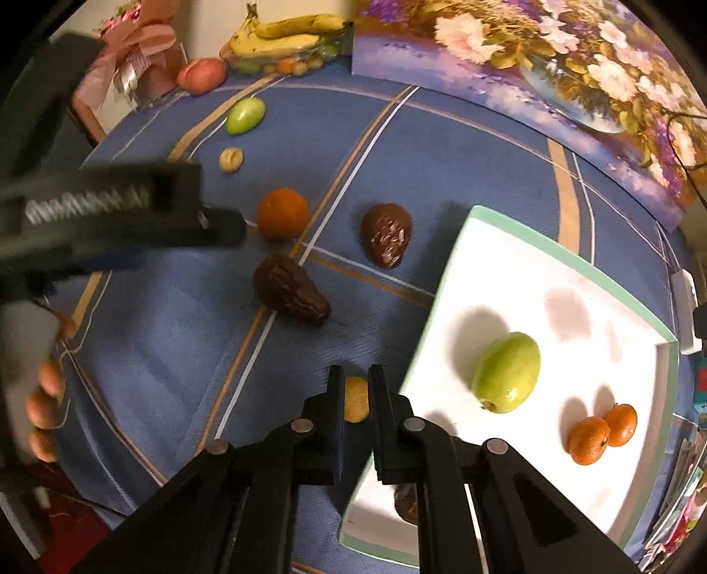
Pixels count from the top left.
Operator: How far away does pixel 522,126 sit from the point where this was shot? Give it in centimeters.
Robot: 24.3
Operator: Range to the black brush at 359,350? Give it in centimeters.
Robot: Black brush not found
Operator: Point to a green fruit, then give the depth in centimeters.
Robot: 507,372, 11.9 centimetres
Operator: Report the depth value at the small walnut at 355,399. Give it in centimeters.
Robot: 13.2
